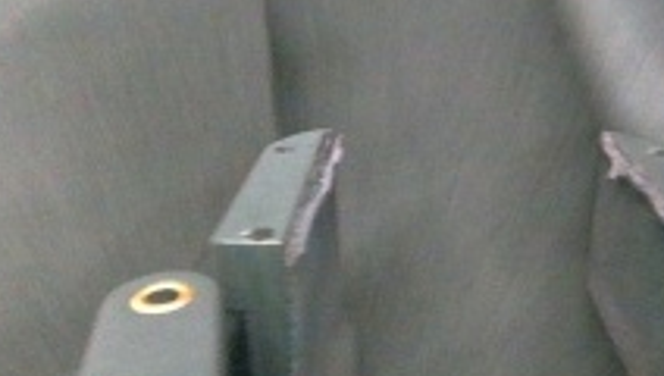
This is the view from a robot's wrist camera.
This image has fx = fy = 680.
**Question:** Is it more than 8 cm from the camera to the surface at column 361, row 277? True or false?
**Answer:** True.

**Question:** Give me the depth of the surface at column 543, row 98.
**Answer:** 14.7 cm.

**Question:** Depth estimate for the surface at column 227, row 51, please.
**Answer:** 16.8 cm.

**Question:** I'd like the distance from the camera to the surface at column 649, row 358.
**Answer:** 8.7 cm.

